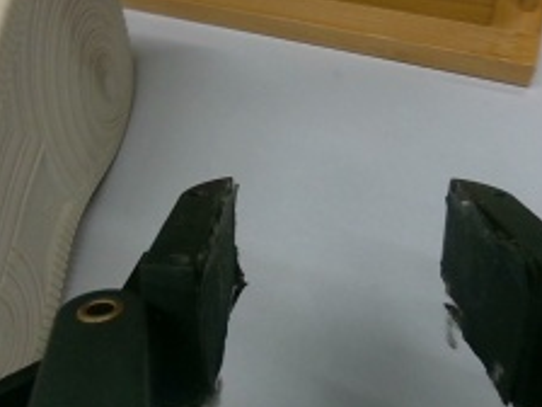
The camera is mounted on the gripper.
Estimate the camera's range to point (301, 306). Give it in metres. It's roughly 0.148 metres from the lens.
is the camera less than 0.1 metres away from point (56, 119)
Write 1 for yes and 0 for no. 0
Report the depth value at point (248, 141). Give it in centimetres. 18.8 centimetres, roughly.
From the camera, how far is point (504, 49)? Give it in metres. Somewhere near 0.190 metres.
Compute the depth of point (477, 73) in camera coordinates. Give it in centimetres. Maybe 19.5 centimetres.
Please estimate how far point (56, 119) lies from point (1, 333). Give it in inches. It comes to 2.3 inches.
